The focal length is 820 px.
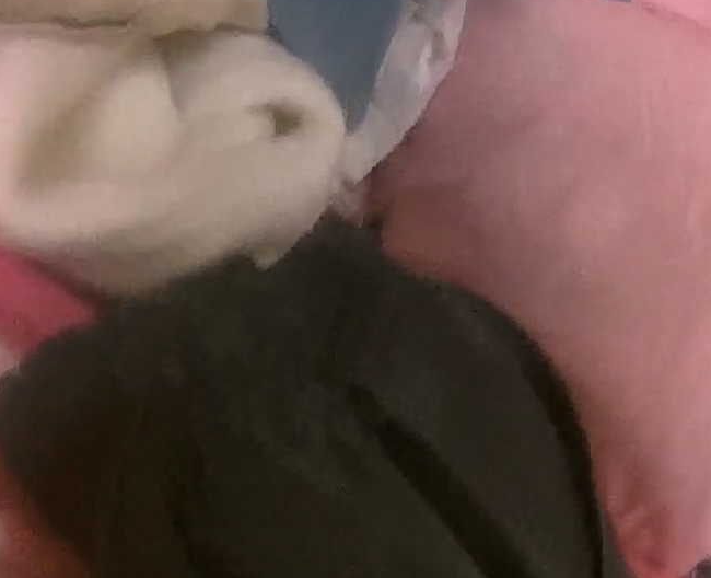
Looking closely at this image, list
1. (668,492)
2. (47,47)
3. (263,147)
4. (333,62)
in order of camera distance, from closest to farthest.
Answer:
(47,47), (263,147), (333,62), (668,492)

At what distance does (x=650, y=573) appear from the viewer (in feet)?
1.57

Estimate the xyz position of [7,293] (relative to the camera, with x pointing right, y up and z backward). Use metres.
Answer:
(-0.089, 0.001, -0.196)

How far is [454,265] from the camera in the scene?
418mm

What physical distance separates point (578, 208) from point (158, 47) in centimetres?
21.5

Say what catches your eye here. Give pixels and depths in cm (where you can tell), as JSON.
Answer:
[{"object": "dark garment", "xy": [312, 476]}, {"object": "white garment", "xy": [148, 159], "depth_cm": 22.6}]

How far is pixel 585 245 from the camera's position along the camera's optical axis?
392 millimetres

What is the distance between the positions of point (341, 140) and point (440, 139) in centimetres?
12.3

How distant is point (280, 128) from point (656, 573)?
38.6 cm

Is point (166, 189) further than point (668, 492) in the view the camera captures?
No

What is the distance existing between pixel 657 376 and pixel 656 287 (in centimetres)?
4.8

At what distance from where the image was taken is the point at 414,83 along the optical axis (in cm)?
37.2

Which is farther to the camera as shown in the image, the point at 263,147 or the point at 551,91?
the point at 551,91

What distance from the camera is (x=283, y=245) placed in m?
0.26

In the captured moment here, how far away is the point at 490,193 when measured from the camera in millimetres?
394

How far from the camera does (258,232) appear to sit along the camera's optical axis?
9.82 inches

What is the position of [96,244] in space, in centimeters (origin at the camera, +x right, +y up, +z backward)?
(-6.5, 1.2, -20.1)

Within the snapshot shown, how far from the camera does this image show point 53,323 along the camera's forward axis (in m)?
0.20
